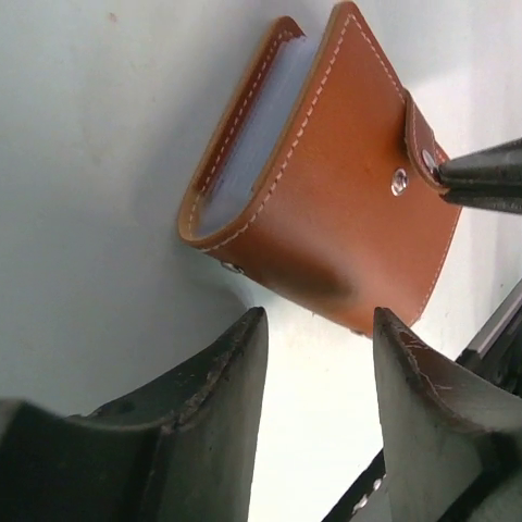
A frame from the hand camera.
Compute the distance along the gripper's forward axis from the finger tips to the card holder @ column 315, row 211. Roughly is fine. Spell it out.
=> one centimetre
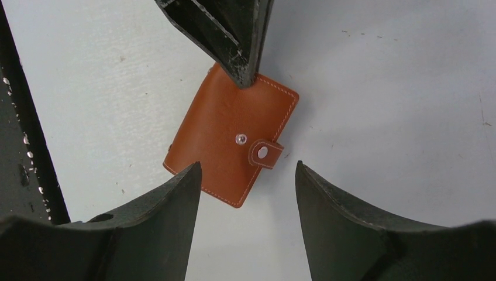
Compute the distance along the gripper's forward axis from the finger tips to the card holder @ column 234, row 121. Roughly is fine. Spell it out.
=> six centimetres
